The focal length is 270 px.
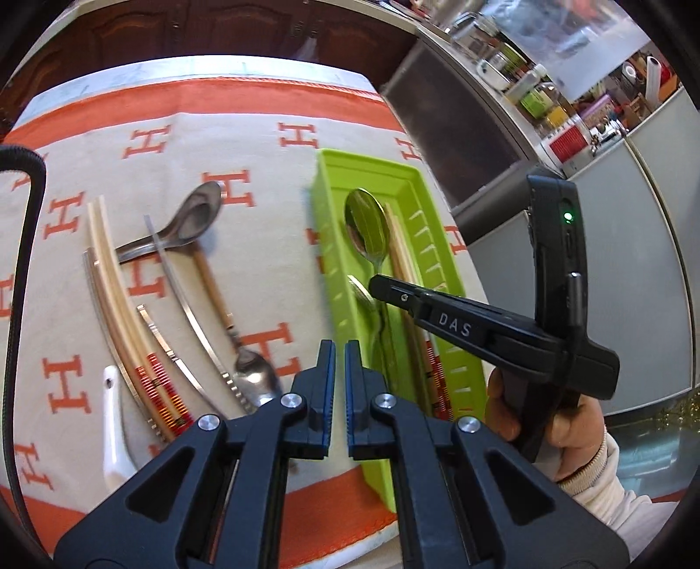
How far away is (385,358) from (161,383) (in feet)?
0.576

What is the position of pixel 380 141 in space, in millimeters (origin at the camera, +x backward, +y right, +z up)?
(-342, 53, 187)

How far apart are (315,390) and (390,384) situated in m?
0.143

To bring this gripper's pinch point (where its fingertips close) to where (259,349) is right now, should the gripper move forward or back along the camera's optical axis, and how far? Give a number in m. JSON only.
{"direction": "forward", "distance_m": 0.055}

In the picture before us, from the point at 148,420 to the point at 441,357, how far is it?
10.05 inches

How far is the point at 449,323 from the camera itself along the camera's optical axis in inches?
5.01

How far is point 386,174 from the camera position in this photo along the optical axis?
0.267 metres

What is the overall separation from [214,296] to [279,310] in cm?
5.2

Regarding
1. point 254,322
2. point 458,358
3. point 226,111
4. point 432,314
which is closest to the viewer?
point 432,314

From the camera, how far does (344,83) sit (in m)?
0.388

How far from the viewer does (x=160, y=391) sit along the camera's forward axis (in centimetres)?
13.8

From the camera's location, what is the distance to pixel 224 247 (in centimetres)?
20.2

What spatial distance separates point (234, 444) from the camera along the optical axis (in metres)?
0.062

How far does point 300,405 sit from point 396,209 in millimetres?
256

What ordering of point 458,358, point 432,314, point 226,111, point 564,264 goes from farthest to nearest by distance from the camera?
point 226,111 > point 458,358 > point 432,314 > point 564,264

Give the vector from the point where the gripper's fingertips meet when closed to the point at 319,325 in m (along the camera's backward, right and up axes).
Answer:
(-0.081, -0.018, -0.005)

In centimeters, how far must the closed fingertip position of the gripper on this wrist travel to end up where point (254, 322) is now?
8.9

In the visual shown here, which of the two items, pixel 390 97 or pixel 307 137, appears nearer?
pixel 307 137

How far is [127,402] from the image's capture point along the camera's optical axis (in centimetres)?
12.7

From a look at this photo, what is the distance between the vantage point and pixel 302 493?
0.498ft

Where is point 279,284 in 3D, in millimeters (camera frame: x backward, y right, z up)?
(-211, -50, -7)

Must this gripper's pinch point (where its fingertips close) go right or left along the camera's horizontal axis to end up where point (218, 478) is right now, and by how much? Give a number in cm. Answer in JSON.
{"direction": "left", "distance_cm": 3.3}

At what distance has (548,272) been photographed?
0.335ft

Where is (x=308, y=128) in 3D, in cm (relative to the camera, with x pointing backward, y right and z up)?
(-29.4, -4.2, 18.0)

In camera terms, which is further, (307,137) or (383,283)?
(307,137)

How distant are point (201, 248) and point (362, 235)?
14.1 centimetres

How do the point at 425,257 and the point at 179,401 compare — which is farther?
the point at 425,257
